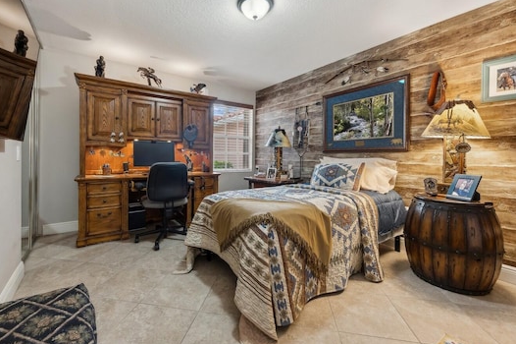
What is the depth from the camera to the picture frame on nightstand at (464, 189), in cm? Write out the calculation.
Edge pixels: (446, 196), (481, 176)
Physical size parallel to the image plane ≈ 33.4 cm
Size in pixels = √((481 - 446)² + (196 - 176)²) = 40 px
Focal length ≈ 230 px
Depth = focal length · physical size / size in pixels = 230 · 33.4 / 40 = 192.1 cm
